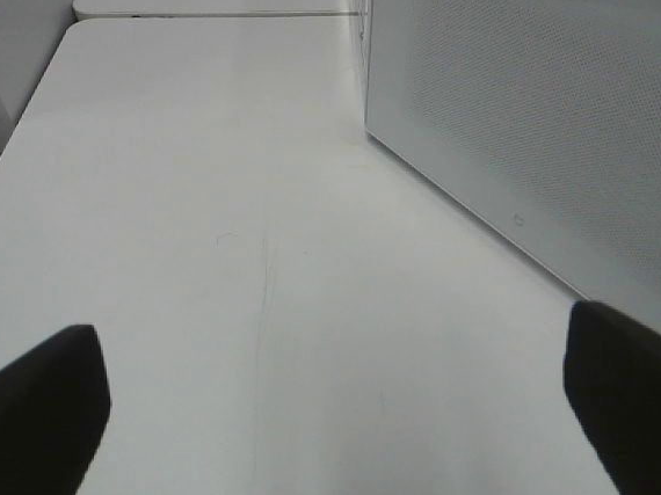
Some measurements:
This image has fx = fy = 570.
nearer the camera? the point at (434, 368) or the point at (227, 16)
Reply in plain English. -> The point at (434, 368).
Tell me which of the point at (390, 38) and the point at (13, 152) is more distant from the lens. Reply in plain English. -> It's the point at (13, 152).
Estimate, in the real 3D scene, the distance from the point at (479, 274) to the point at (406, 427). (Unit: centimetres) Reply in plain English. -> roughly 13.8cm
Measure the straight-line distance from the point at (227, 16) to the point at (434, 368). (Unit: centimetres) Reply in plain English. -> Roughly 51.5cm in a straight line.
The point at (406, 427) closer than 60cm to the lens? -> yes
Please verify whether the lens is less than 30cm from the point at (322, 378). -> no
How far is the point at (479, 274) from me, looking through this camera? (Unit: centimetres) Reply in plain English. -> 44.6cm.
